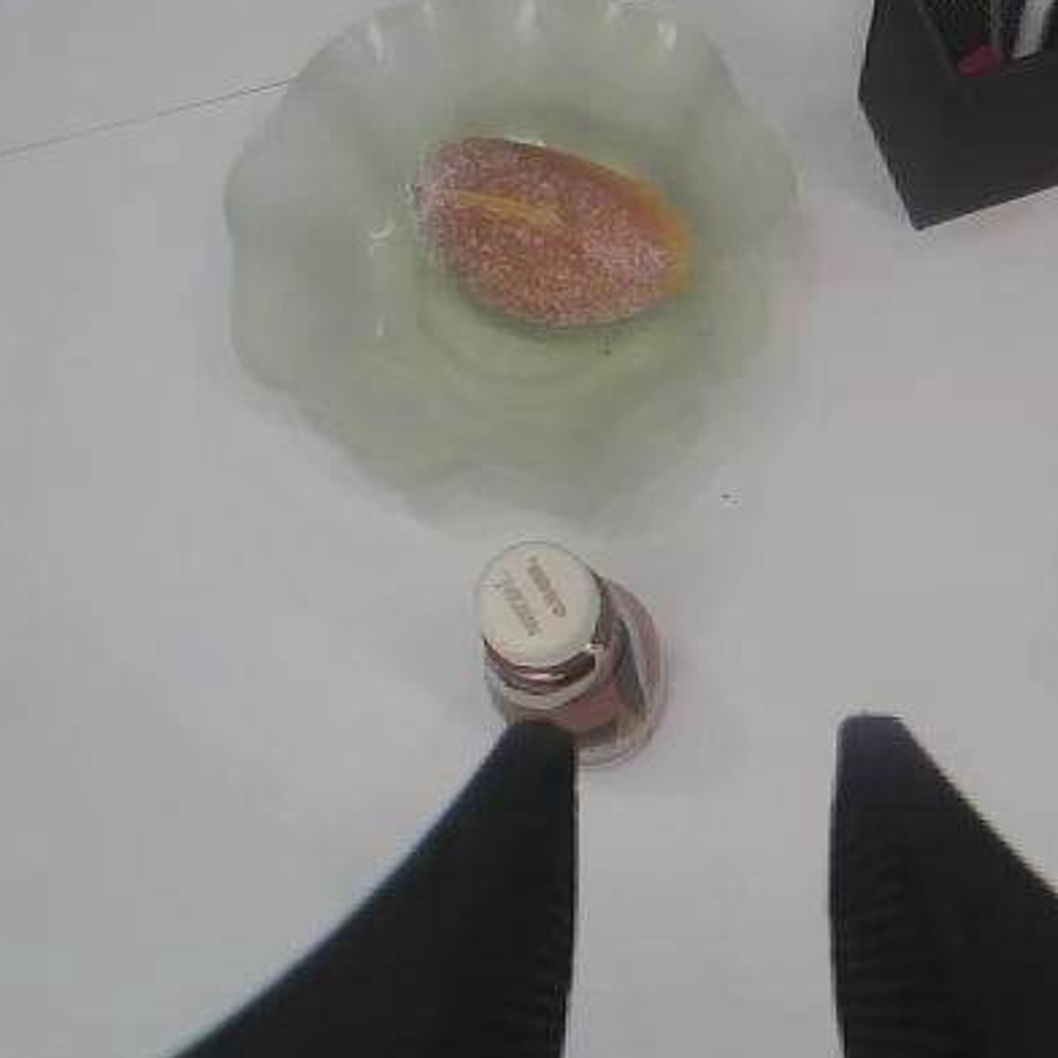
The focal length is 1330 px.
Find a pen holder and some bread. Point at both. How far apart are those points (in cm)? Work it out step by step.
Pen holder: pixel (991, 136), depth ≈ 50.4 cm
Bread: pixel (558, 239), depth ≈ 49.8 cm
Gap in the image plane ≈ 16.8 cm
Depth gap = 50.4 - 49.8 = 0.6 cm
Distance = √(gap in the image plane² + depth gap²) = √(16.8² + 0.6²) = 16.8 cm
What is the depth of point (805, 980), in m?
0.469
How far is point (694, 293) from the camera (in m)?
0.532
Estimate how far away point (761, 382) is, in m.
0.542
